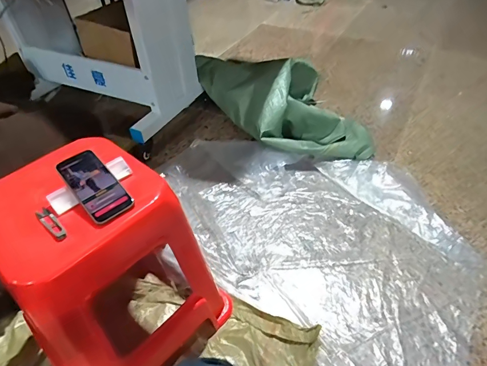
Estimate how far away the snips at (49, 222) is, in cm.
58.8
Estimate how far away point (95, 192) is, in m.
0.62
